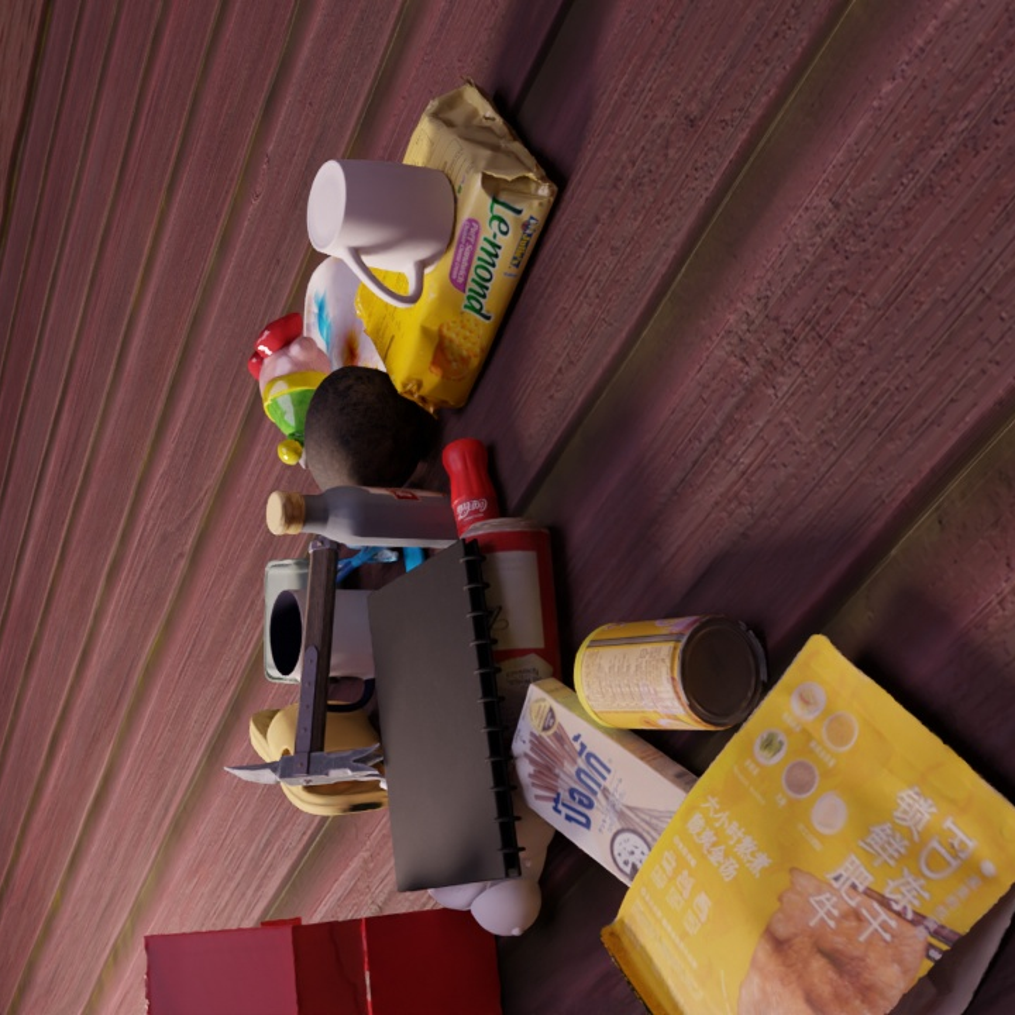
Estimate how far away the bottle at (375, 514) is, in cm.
105.6
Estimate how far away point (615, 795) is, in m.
0.82
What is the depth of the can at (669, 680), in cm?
78.3
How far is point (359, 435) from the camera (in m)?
1.08
